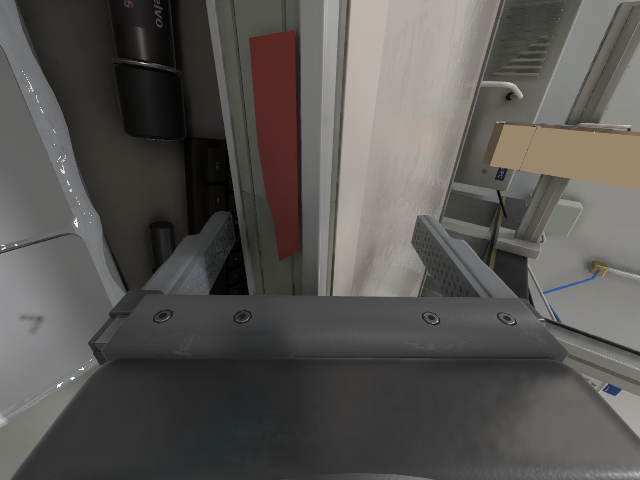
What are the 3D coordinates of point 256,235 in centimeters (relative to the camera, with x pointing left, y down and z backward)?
(3.0, -0.2, -12.6)

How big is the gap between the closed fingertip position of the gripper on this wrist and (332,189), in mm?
58

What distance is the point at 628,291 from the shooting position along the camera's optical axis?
1.008 meters

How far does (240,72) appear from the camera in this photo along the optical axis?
92 mm

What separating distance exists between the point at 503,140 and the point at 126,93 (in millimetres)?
442

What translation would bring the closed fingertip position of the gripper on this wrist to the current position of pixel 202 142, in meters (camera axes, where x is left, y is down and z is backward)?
(0.091, -0.066, -0.036)

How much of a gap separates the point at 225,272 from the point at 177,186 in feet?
0.286

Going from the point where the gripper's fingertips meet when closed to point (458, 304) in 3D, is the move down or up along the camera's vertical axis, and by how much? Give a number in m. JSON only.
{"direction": "down", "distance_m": 0.026}

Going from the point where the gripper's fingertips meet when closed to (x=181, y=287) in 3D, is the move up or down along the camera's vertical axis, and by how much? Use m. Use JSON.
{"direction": "down", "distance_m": 0.025}

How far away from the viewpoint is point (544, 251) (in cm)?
110.7

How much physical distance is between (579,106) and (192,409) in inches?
21.33

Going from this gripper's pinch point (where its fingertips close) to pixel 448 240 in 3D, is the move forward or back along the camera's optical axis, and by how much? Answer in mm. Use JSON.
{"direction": "back", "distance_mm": 32}

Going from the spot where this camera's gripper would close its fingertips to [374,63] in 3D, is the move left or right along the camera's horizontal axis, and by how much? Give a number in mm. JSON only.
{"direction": "right", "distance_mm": 18}

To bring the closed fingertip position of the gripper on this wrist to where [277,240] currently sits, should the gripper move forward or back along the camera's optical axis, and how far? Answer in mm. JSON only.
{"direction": "back", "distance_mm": 47}

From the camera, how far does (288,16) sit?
2.97 inches

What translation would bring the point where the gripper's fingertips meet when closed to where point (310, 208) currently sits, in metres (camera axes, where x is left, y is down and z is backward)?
(0.006, -0.004, 0.066)

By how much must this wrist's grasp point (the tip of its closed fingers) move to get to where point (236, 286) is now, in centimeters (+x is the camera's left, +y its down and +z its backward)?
(8.7, 5.5, -10.4)

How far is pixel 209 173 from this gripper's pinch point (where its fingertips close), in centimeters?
10.7

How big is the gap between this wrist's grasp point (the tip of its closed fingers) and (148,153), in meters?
0.134

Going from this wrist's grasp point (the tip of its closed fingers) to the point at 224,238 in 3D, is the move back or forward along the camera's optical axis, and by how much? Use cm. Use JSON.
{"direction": "back", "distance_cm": 1.8}
